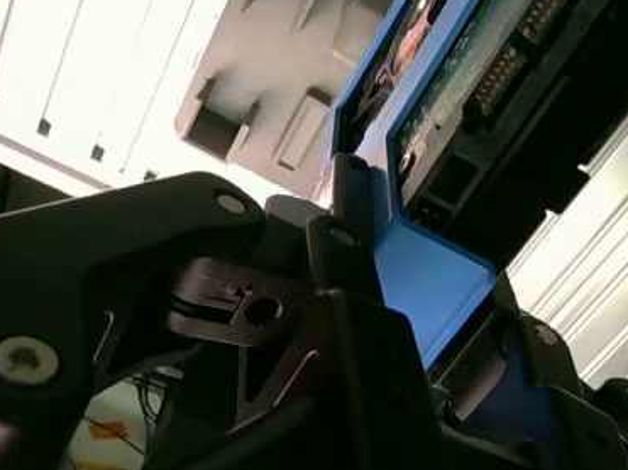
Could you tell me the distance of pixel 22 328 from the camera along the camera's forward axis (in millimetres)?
74

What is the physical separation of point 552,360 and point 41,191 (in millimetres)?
1424

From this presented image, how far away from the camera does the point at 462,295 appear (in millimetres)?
130

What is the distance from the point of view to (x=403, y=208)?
134 mm

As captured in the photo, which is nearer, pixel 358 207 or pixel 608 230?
pixel 358 207

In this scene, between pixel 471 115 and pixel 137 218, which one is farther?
pixel 471 115

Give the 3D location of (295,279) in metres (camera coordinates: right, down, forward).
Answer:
(-0.003, 0.008, 0.112)

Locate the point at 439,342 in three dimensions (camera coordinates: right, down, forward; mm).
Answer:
(25, 22, 133)

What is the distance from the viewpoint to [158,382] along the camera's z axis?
1432mm

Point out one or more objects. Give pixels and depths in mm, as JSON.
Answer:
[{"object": "disk", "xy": [530, 10], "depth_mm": 118}]

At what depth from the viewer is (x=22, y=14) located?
0.46m

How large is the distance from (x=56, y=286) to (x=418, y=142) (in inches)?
3.44

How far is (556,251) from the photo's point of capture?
0.51 metres

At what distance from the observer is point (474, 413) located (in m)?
0.12

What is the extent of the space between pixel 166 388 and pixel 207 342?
4.464ft

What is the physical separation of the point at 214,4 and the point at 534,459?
403mm

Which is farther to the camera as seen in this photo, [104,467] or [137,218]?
[104,467]

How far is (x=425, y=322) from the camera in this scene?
0.13 m
